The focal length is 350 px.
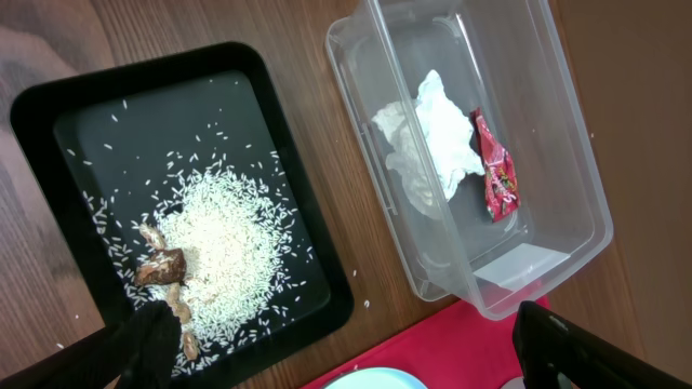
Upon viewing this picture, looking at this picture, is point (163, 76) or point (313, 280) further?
point (313, 280)

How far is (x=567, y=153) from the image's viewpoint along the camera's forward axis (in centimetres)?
37.0

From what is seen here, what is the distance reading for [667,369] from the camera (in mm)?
525

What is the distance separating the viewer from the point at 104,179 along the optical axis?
0.971 feet

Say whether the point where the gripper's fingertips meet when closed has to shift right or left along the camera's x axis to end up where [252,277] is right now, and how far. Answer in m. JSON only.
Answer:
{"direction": "left", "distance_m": 0.089}

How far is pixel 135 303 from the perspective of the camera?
11.82 inches

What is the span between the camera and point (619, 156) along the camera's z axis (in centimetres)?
48.1

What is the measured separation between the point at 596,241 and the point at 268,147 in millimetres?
346

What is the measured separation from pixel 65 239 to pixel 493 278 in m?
0.386

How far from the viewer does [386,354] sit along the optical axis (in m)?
0.382

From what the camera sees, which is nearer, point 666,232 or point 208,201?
point 208,201

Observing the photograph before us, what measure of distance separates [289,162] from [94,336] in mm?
279

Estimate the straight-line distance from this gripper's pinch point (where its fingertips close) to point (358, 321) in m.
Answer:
0.297

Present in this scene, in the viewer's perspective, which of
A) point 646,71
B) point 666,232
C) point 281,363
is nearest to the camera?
point 281,363

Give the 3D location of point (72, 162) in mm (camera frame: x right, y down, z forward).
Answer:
(-228, -27, 289)

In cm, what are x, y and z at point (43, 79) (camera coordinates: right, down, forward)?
(-24.5, -9.4, 28.1)

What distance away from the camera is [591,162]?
0.356 metres

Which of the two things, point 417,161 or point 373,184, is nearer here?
point 417,161

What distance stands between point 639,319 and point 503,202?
1.114 feet

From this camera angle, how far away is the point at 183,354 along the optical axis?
0.309 meters

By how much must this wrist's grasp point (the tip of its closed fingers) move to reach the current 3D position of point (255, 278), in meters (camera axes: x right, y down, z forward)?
(-0.086, 0.046, 0.241)

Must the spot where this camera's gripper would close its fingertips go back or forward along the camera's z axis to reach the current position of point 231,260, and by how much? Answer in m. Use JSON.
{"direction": "forward", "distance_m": 0.234}

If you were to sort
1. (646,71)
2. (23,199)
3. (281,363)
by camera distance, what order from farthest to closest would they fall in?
(646,71) > (281,363) > (23,199)

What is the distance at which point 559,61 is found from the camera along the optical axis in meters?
0.348

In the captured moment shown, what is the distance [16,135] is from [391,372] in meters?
0.394

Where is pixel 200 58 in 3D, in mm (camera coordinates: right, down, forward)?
(-128, -119, 305)

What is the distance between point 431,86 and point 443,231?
157 millimetres
